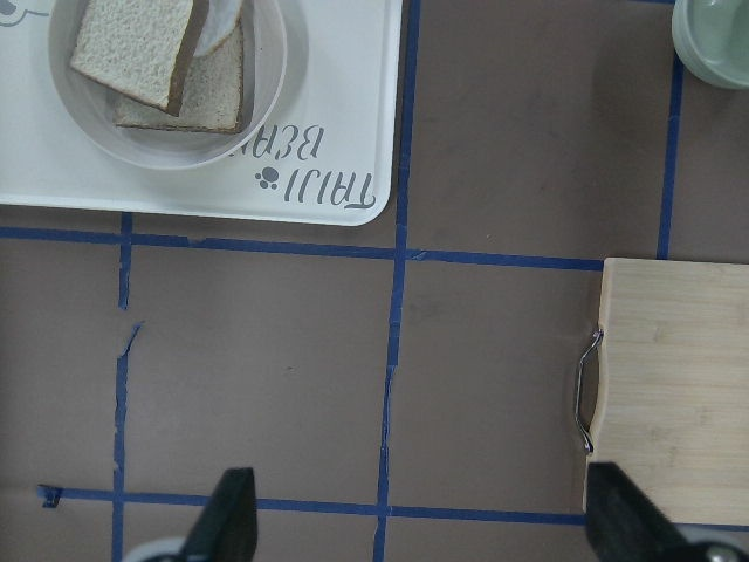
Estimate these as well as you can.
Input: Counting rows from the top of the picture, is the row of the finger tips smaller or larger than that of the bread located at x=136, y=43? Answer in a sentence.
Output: The row number is larger for the finger tips.
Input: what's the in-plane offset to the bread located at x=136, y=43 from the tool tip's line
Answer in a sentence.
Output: The lateral and vertical move bringing the gripper in line with the bread located at x=136, y=43 is 20.7 centimetres to the left and 22.3 centimetres up.
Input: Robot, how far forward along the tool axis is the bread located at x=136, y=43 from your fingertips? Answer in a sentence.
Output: The along-axis distance from the fingertips to the bread located at x=136, y=43 works out to 29.6 centimetres.
